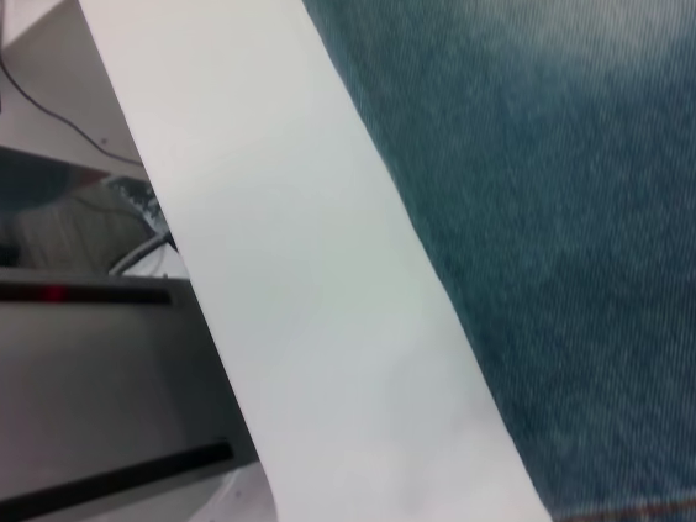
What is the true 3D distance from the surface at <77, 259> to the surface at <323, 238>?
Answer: approximately 41.8 inches
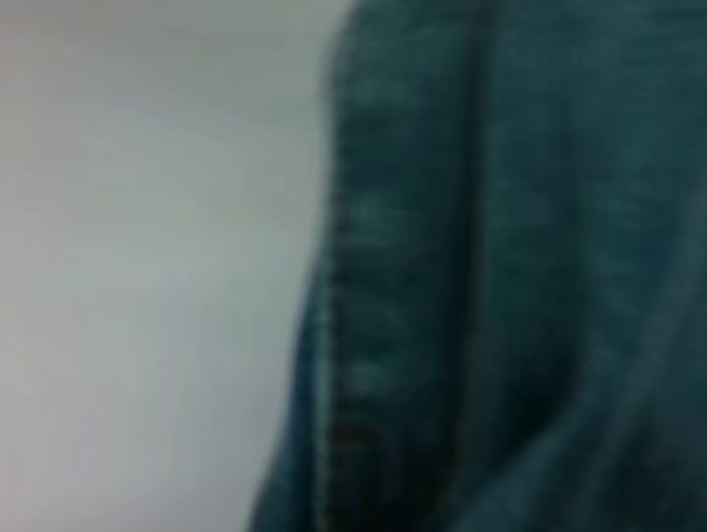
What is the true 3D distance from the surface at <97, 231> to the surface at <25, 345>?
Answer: approximately 2.5 inches
